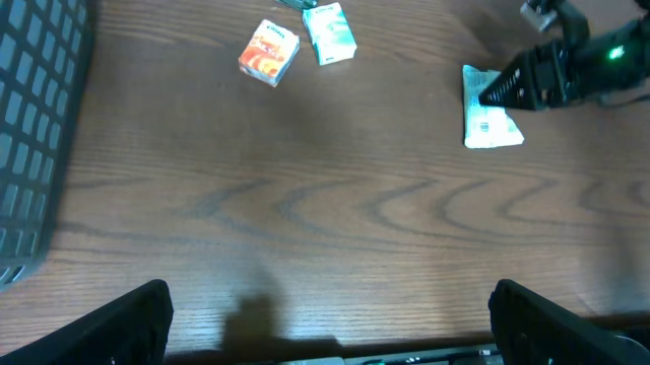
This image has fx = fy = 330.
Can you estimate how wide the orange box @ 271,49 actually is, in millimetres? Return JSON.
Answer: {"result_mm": 55}
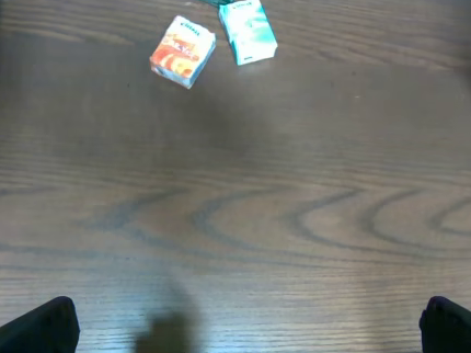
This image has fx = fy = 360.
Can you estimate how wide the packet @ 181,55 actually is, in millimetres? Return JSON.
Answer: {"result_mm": 56}
